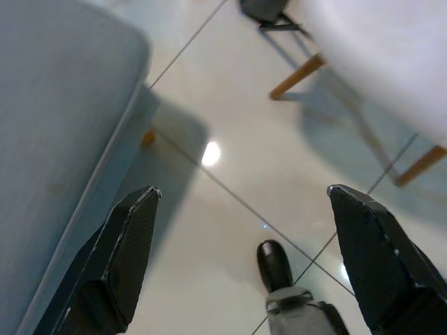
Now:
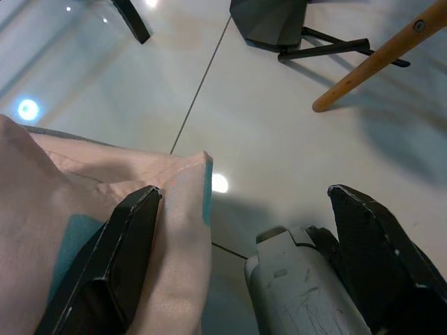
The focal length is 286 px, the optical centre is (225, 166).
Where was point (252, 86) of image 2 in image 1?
[233, 43]
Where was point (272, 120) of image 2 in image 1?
[239, 71]
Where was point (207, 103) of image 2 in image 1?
[198, 46]
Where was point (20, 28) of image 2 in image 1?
out of view
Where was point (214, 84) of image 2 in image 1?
[207, 34]
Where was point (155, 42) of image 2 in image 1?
out of view
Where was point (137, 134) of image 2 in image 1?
hidden
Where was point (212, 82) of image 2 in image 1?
[207, 32]
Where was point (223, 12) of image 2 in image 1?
out of view
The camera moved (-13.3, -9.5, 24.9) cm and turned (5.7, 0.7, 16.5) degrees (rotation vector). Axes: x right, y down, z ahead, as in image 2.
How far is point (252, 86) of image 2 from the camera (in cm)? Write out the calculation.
In image 1: (233, 43)
Lens distortion: small
Without the rotation = (233, 43) rotated by (-5.7, -0.7, -16.5) degrees = (199, 78)
Shift in x = 199 - 252 = -53 px
Pixels from centre = 199 - 225 = -26 px
Depth = (focal length * move right - pixels from centre * move ahead) / shift = (286 * (-13.3) - (-26) * 24.9) / (-53) = (-3803.8 - (-647.4)) / (-53) = -3156.4 / (-53) = 59.6 cm
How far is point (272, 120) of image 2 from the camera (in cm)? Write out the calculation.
In image 1: (239, 71)
Lens distortion: small
Without the rotation = (239, 71) rotated by (-5.7, -0.7, -16.5) degrees = (212, 102)
Shift in x = 212 - 272 = -60 px
Pixels from centre = 212 - 225 = -13 px
Depth = (focal length * move right - pixels from centre * move ahead) / shift = (286 * (-13.3) - (-13) * 24.9) / (-60) = (-3803.8 - (-323.7)) / (-60) = -3480.1 / (-60) = 58.0 cm
